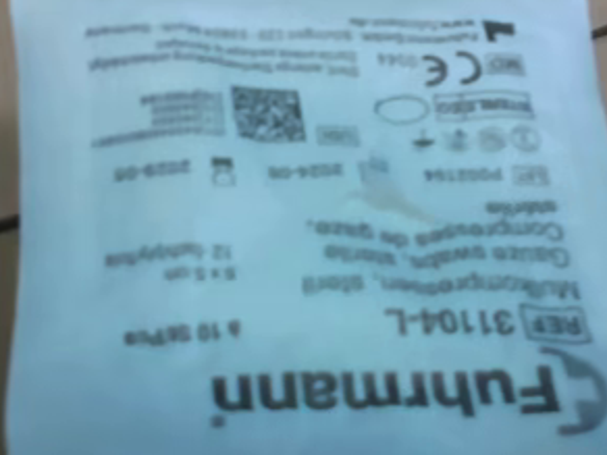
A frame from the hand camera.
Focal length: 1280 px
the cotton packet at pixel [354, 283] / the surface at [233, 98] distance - 29mm
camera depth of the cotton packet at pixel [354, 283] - 136mm
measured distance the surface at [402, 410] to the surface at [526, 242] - 27mm
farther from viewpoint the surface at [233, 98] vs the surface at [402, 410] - the surface at [233, 98]
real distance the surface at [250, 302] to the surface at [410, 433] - 22mm
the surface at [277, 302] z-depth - 134mm
